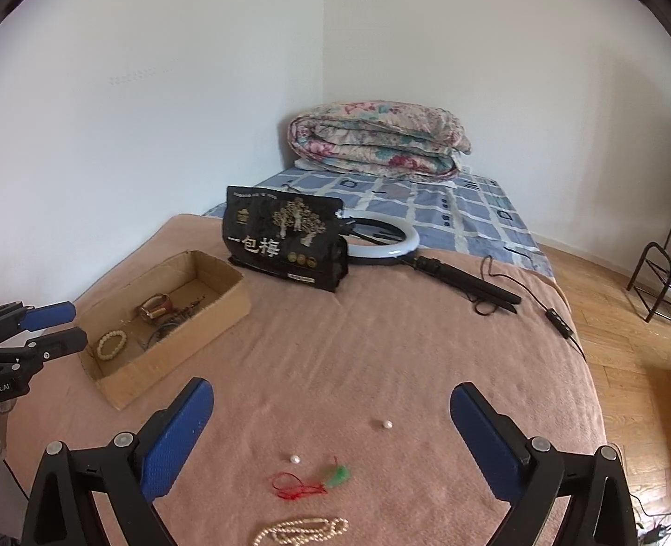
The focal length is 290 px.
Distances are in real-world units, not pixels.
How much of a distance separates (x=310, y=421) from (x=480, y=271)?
0.434 m

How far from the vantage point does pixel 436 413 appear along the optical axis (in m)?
0.282

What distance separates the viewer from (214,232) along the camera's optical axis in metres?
0.647

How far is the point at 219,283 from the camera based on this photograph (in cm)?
44.4

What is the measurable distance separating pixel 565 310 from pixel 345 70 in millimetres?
1531

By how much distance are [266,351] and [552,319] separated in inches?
19.25

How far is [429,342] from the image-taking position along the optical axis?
37.7 centimetres

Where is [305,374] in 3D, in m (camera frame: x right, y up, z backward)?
(-0.036, -0.122, -0.332)

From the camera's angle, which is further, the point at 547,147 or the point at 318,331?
the point at 547,147

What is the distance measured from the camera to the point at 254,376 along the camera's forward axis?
32.4 cm

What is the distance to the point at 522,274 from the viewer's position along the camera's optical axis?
527 millimetres

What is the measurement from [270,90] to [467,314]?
42.72 inches

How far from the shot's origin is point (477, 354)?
0.357m

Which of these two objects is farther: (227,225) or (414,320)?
(227,225)

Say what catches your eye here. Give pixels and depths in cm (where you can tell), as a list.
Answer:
- open cardboard box [229,306]: 37.2 cm
- cream bead bracelet [112,342]
- ring light [384,243]
- black snack bag [285,245]: 47.4 cm
- green pendant [338,476]: 22.2 cm
- pearl necklace [299,536]

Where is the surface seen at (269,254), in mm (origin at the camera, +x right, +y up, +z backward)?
(-114, 33, -486)

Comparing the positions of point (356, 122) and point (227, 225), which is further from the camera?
point (356, 122)

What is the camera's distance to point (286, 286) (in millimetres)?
480
